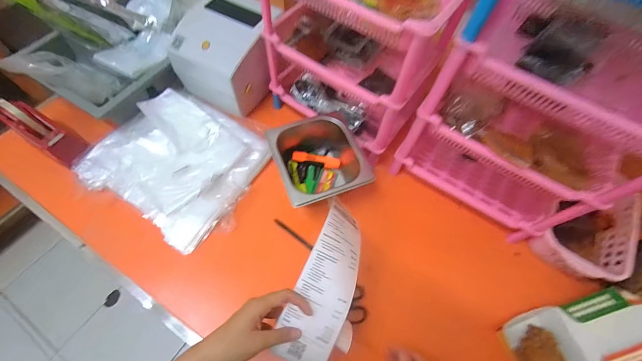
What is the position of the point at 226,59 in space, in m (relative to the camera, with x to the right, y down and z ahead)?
(-0.199, -0.256, 0.612)

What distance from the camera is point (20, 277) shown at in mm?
1346

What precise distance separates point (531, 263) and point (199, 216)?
0.649m

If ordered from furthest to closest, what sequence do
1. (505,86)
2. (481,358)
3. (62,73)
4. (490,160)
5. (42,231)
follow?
(42,231) > (62,73) > (481,358) > (490,160) > (505,86)

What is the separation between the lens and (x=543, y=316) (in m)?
0.508

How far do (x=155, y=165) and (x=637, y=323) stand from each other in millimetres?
887

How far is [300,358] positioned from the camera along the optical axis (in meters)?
0.377

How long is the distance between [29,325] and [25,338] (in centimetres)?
6.7

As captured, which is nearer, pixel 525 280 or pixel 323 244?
pixel 323 244

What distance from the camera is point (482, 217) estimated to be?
24.41 inches

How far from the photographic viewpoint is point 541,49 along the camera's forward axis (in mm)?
416

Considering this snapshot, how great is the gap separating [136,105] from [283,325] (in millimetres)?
551

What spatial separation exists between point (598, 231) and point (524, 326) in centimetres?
27.2

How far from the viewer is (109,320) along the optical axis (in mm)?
1333

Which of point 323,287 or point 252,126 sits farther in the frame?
point 252,126

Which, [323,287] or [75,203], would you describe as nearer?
[323,287]

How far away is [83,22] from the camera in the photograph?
58.6 centimetres

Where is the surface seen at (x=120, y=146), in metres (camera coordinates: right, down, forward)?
(-0.421, -0.072, 0.612)

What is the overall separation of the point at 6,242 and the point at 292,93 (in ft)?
5.262

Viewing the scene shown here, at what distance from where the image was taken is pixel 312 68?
571mm

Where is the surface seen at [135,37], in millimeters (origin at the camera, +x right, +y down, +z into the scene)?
(-435, -335, 683)

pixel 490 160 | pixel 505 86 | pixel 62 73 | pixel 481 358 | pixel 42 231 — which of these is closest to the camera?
pixel 505 86

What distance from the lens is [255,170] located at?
24.43 inches
